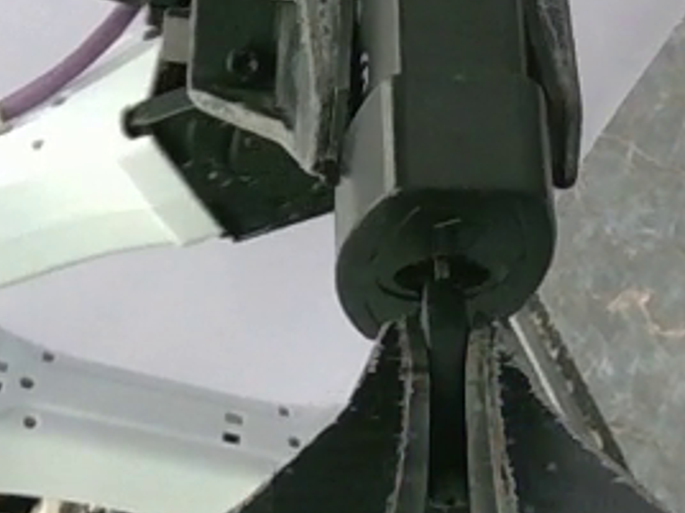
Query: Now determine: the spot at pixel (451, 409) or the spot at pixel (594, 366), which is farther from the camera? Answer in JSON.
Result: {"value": "spot at pixel (594, 366)"}
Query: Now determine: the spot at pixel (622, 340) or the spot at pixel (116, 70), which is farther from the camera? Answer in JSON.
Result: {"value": "spot at pixel (622, 340)"}
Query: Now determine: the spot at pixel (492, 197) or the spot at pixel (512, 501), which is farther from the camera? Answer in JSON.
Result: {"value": "spot at pixel (492, 197)"}
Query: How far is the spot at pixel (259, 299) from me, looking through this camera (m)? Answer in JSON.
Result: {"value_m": 0.853}
